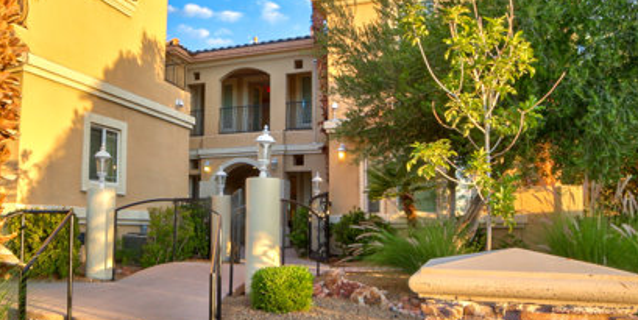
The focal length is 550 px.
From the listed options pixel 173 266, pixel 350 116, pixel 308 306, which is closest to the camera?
pixel 308 306

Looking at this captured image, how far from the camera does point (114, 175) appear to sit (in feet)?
37.2

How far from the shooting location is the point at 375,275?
844 cm

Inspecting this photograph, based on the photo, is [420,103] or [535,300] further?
[420,103]

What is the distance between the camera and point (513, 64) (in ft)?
20.3

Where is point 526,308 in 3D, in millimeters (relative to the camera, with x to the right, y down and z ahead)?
(901, 659, 2556)

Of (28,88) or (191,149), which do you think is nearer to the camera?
(28,88)

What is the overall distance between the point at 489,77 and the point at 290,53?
1304 cm

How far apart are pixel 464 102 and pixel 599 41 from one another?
229cm

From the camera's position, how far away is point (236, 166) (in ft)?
65.8

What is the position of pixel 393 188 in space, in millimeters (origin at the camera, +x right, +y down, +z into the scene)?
(1457, 579, 11376)

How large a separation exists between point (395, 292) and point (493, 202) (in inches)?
75.4

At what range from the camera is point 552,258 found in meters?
2.70

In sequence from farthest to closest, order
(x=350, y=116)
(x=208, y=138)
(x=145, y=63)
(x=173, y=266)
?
(x=208, y=138) > (x=145, y=63) > (x=350, y=116) > (x=173, y=266)

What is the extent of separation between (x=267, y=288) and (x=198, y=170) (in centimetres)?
1456

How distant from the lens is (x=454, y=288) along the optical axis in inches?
99.7

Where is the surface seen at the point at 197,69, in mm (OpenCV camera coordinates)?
(-4536, -3325, 19706)

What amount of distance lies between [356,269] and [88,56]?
6.87 metres

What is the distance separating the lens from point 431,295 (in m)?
2.59

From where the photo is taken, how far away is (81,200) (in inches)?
401

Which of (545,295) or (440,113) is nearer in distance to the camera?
(545,295)

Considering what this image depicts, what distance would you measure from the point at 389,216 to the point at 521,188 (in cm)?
439

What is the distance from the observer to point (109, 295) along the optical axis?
5.84m
